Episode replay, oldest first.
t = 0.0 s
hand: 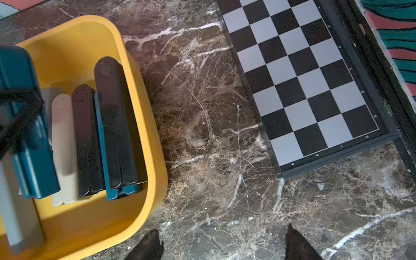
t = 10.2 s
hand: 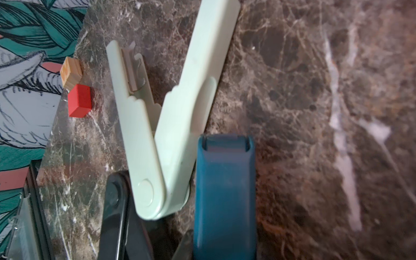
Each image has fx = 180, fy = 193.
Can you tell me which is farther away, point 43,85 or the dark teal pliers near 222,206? Point 43,85.
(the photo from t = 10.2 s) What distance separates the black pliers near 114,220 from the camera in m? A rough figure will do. 0.14 m.
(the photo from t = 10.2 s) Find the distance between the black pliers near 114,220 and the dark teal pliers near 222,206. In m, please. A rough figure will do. 0.11 m.
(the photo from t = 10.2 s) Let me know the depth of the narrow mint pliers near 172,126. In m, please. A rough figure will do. 0.12 m.
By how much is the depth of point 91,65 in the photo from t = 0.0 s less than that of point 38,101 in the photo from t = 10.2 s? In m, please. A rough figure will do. 0.05 m.
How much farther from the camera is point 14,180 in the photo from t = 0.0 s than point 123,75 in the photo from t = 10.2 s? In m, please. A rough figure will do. 0.12 m.
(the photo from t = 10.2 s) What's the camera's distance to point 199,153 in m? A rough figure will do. 0.08 m.
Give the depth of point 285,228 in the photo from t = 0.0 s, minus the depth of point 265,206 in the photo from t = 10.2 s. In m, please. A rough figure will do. 0.11 m.
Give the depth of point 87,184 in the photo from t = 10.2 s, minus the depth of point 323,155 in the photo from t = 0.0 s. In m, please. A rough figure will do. 0.05 m.
